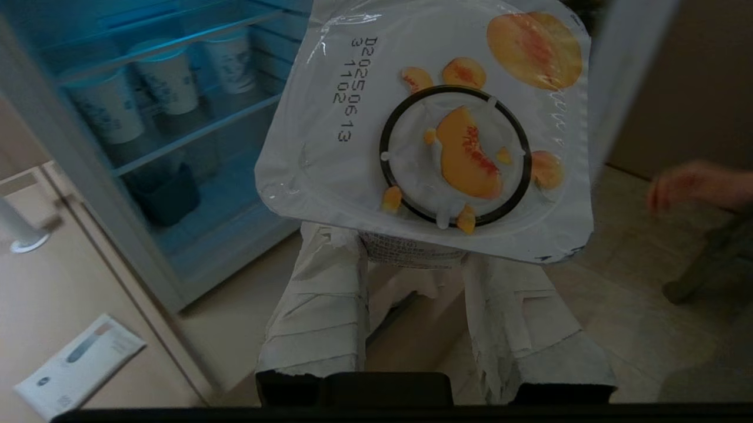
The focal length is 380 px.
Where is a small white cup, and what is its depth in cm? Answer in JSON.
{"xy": [163, 68], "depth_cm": 51.4}
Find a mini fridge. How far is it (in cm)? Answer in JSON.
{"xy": [142, 80], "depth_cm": 53.3}
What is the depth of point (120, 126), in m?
0.505
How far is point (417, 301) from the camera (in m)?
1.113
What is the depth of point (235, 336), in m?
0.529
